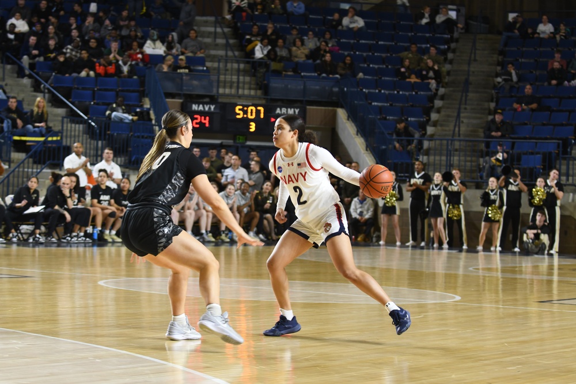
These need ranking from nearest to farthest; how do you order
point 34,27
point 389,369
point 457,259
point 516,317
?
1. point 389,369
2. point 516,317
3. point 457,259
4. point 34,27

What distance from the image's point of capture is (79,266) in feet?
39.9

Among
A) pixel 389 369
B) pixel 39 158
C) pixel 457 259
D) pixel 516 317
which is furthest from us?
pixel 39 158

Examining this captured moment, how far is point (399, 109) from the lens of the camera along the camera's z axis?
2386cm

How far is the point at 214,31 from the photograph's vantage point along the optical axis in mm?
26625

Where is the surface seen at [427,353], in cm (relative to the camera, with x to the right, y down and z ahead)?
(95, 110, 567)

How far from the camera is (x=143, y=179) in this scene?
19.4 ft

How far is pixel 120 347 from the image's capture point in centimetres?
566

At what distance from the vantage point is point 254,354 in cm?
557

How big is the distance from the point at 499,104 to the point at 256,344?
19871 mm

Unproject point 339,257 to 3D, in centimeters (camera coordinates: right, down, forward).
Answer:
(40, 50, 643)

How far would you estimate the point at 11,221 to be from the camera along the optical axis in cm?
1692

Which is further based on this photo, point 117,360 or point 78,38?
point 78,38

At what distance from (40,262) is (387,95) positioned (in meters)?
14.0

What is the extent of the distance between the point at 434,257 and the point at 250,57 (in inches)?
452

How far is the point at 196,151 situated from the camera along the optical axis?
19.6 metres

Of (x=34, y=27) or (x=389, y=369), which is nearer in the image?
(x=389, y=369)

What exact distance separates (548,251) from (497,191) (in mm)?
1732

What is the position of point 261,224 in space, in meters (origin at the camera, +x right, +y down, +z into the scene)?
(-0.63, 0.77, 19.89)

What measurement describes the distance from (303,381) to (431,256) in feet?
38.7

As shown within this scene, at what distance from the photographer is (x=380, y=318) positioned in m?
7.43

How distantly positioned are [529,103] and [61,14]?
1382 cm

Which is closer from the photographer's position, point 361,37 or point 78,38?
point 78,38
